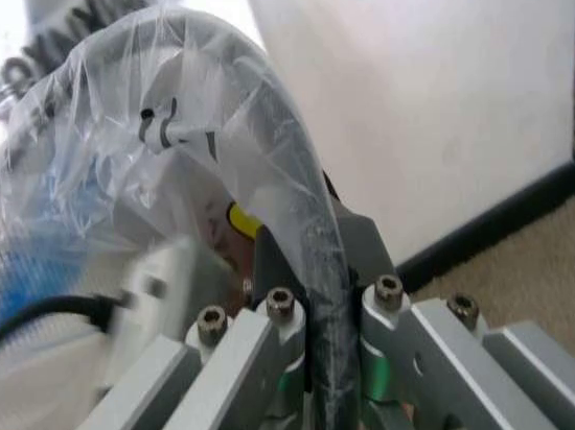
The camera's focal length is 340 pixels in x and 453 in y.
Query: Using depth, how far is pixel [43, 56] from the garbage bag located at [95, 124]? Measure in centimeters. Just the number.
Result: 23.0
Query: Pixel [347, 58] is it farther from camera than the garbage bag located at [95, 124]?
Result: Yes.
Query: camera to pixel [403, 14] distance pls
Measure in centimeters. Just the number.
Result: 38.4
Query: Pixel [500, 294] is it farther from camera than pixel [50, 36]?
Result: Yes.
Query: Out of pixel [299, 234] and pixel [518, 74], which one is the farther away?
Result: pixel [518, 74]
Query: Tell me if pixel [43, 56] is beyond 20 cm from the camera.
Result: Yes.
